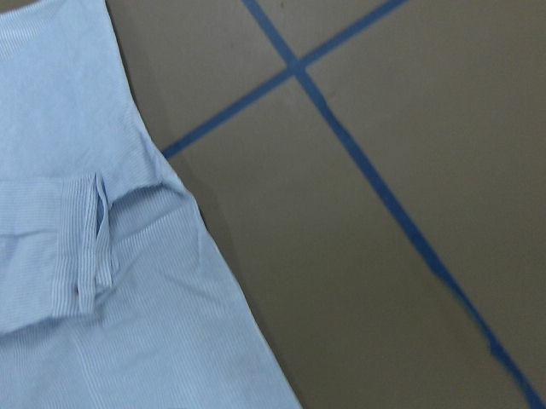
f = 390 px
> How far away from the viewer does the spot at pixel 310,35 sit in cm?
~31.5 centimetres
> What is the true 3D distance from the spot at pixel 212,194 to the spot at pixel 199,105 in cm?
~7.7 centimetres
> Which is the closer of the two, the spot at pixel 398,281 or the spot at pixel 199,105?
the spot at pixel 398,281
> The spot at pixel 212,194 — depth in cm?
~31.1 centimetres
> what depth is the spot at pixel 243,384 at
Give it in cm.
~28.0 centimetres
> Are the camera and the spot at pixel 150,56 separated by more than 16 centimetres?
yes
